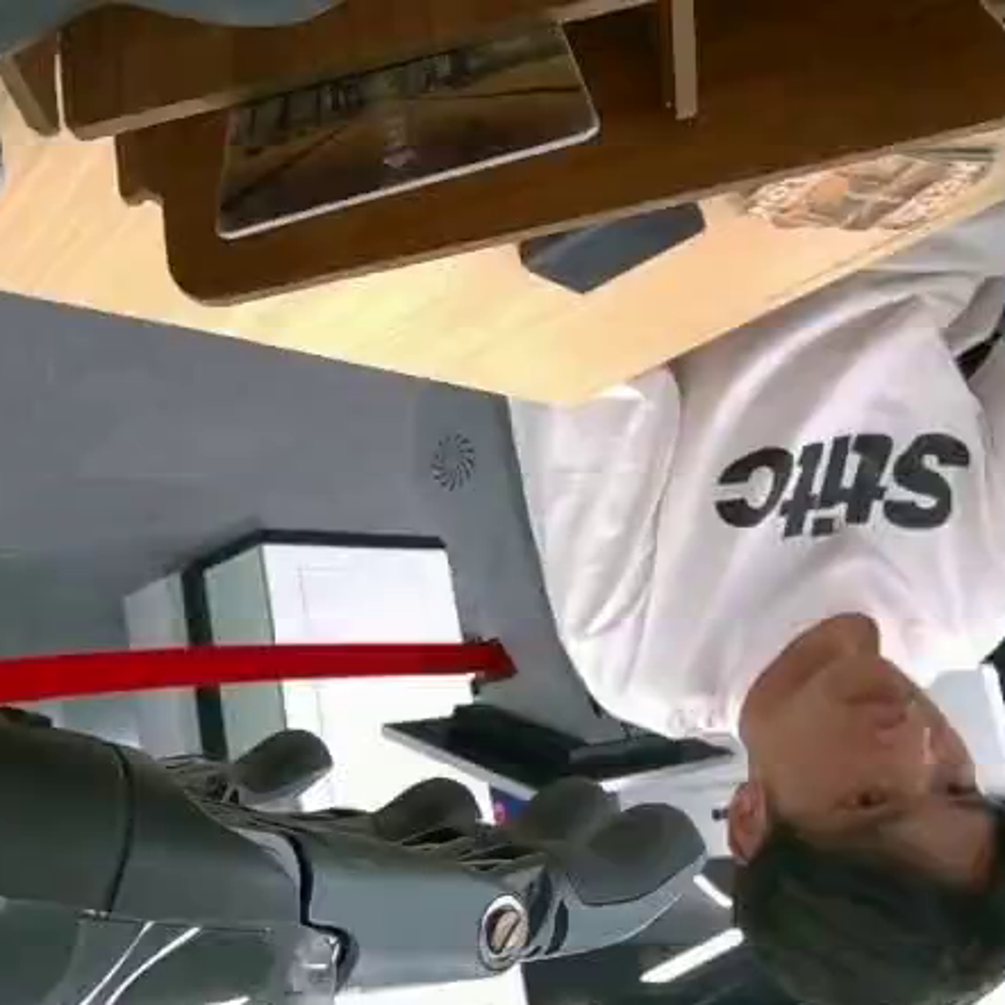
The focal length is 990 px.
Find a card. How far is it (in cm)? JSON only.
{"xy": [408, 126], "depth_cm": 14.6}
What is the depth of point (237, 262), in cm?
18.2
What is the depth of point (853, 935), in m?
0.626
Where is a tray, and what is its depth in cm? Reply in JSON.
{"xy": [840, 89], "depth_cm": 17.2}
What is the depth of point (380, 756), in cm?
394.5
